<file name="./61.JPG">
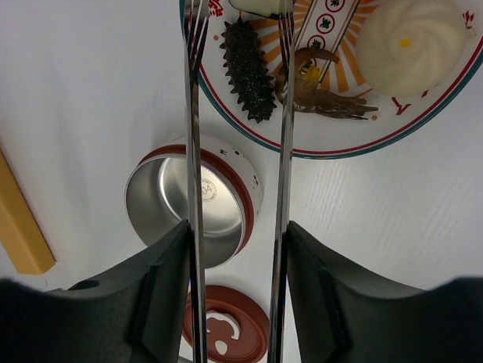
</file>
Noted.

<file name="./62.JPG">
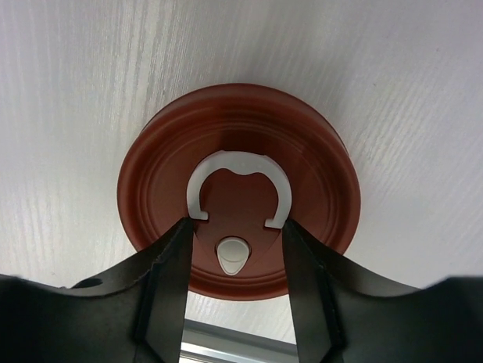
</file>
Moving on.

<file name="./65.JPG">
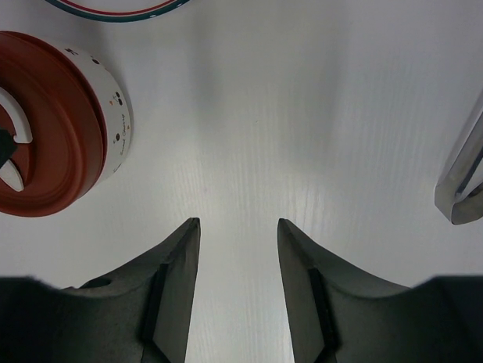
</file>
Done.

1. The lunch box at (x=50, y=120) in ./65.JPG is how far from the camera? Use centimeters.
17.3 centimetres, roughly.
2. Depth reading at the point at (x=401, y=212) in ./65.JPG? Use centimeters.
Maybe 22.8 centimetres.
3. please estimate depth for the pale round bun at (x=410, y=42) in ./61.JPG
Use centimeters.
Close to 16.8 centimetres.
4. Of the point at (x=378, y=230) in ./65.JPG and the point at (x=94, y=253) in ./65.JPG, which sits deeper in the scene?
The point at (x=94, y=253) in ./65.JPG is further.
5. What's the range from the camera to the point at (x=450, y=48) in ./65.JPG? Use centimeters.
It's about 18.8 centimetres away.
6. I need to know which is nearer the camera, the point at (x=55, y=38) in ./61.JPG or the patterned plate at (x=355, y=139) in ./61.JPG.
The patterned plate at (x=355, y=139) in ./61.JPG is closest.
